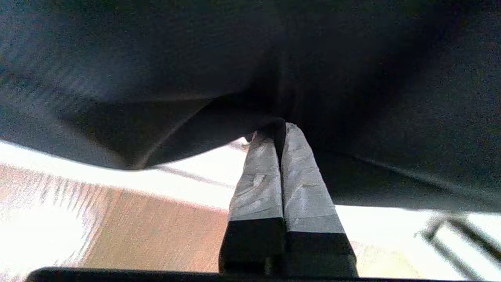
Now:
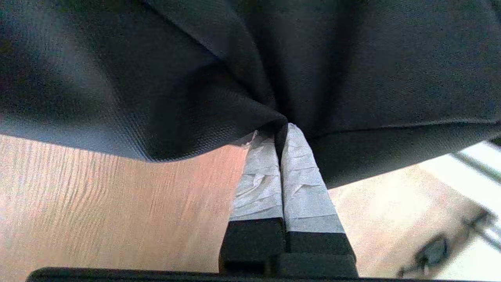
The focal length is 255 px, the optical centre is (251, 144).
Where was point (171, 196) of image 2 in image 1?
out of view
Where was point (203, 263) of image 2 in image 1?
out of view
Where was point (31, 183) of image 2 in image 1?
out of view
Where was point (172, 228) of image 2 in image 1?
out of view
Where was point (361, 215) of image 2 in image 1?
out of view
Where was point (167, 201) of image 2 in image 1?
out of view
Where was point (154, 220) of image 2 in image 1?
out of view
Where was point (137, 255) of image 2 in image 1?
out of view
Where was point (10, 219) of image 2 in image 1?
out of view
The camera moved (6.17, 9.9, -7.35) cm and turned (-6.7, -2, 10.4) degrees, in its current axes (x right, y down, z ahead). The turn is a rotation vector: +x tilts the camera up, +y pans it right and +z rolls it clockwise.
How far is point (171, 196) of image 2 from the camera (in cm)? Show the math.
Match in image 1: out of view, so can't triangulate
Depth by eye: about 49.4 cm
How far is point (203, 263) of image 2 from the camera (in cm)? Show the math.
Match in image 1: out of view, so can't triangulate
Depth by eye: about 65.9 cm
